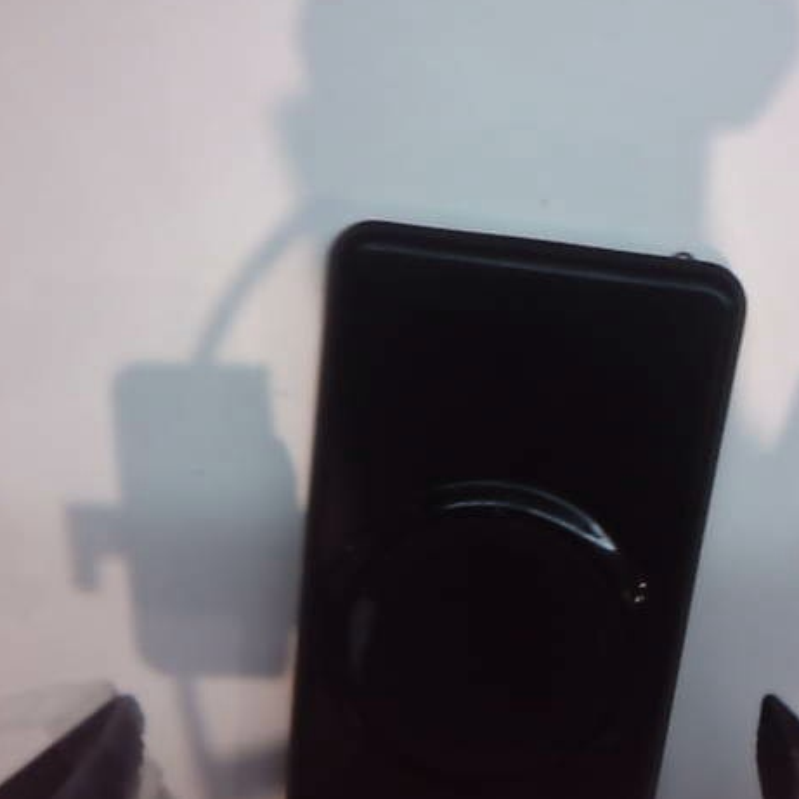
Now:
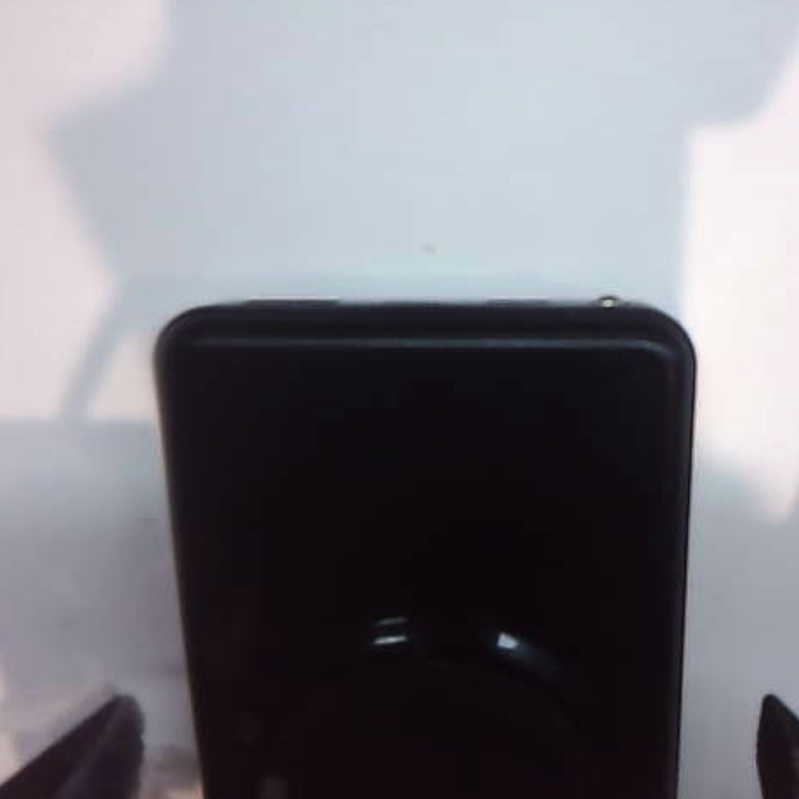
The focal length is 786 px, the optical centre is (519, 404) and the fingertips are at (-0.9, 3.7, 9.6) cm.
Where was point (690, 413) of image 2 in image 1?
[735, 350]
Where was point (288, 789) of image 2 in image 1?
[375, 608]
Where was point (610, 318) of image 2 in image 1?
[684, 267]
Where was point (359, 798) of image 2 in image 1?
[429, 626]
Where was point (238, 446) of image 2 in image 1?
[385, 333]
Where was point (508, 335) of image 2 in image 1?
[607, 271]
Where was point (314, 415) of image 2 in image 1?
[448, 315]
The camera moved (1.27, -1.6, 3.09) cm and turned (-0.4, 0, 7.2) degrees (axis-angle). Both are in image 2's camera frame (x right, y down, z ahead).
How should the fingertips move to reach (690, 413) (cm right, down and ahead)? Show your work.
Match in image 1: (735, 350)
Lens distortion: small
Corrected for the turn = (735, 350) rotated by (0.4, 0, -7.2) degrees = (726, 318)
Disparity in y = 318 - 413 = -95 px
Pixels from centre = 318 - 404 = -86 px
Depth = (focal length · move down - pixels from centre · move ahead) / disparity = (786 · (-1.6) - (-86) · 3.09) / (-95) = (-1257.6 - (-265.74)) / (-95) = -991.86 / (-95) = 10.4 cm
Right of the camera = (x - centre x) · depth / focal length = (690 - 519) · 10.4 / 786 = 2.3 cm
Down from the camera = (y - centre y) · depth / focal length = (413 - 404) · 10.4 / 786 = 0.1 cm
From the fingertips = (right, down, depth) - fingertips = (2.3, 0.1, 10.4) - (-0.9, 3.7, 9.6) = (3.2, -3.6, 0.8) cm
Between the fingers? no
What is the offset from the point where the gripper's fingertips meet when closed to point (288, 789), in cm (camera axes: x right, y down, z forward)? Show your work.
Match in image 1: (375, 608)
Lens distortion: small
Corrected for the turn = (375, 608) rotated by (0.4, 0, -7.2) degrees = (402, 619)
Disparity in y = 619 - 789 = -170 px
Pixels from centre = 619 - 404 = 215 px
Depth = (focal length · move down - pixels from centre · move ahead) / disparity = (786 · (-1.6) - 215 · 3.09) / (-170) = (-1257.6 - 664.35) / (-170) = -1921.95 / (-170) = 11.3 cm
Right of the camera = (x - centre x) · depth / focal length = (288 - 519) · 11.3 / 786 = -3.3 cm
Down from the camera = (y - centre y) · depth / focal length = (789 - 404) · 11.3 / 786 = 5.5 cm
From the fingertips = (right, down, depth) - fingertips = (-3.3, 5.5, 11.3) - (-0.9, 3.7, 9.6) = (-2.4, 1.8, 1.7) cm
Between the fingers? no
